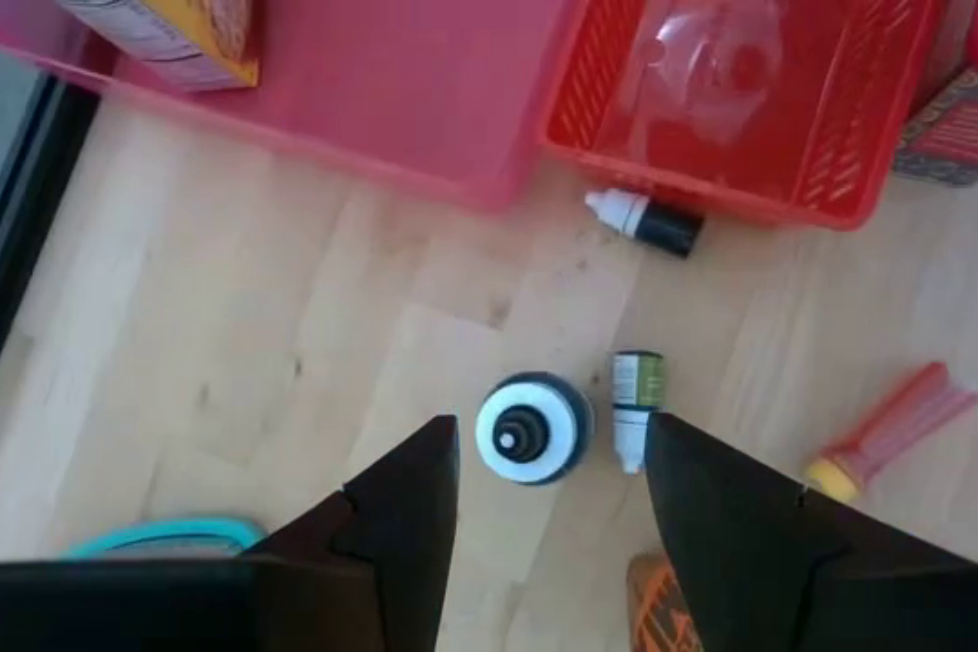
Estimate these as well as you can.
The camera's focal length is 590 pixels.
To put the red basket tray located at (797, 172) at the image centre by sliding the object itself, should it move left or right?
Left
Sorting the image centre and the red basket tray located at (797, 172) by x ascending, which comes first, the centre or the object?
The centre
